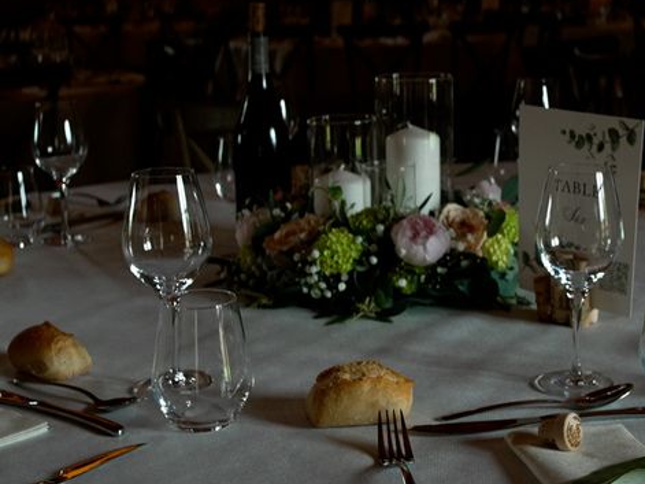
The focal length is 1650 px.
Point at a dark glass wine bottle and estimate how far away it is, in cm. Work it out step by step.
Pixel: (262, 129)
Edges: (259, 3), (264, 206)
Apparent size = sqrt((264 - 259)^2 + (206 - 3)^2) = 203 px
Physical size: about 26.2 cm
Depth = focal length * physical size / apparent size = 1650 * 26.2 / 203 = 213.0 cm
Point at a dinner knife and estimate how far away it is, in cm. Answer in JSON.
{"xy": [534, 420], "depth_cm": 148.1}
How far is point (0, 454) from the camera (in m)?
1.431
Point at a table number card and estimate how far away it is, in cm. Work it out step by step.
Pixel: (581, 147)
Edges: (564, 111), (611, 311)
Apparent size = sqrt((611 - 564)^2 + (311 - 111)^2) = 205 px
Physical size: about 21.6 cm
Depth = focal length * physical size / apparent size = 1650 * 21.6 / 205 = 173.9 cm
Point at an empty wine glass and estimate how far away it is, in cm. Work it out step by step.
Pixel: (577, 254)
Edges: (571, 394), (582, 163)
Apparent size = sqrt((582 - 571)^2 + (394 - 163)^2) = 231 px
Physical size: about 21.4 cm
Depth = focal length * physical size / apparent size = 1650 * 21.4 / 231 = 152.9 cm
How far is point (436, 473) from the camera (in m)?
1.385
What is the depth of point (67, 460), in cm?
141.8
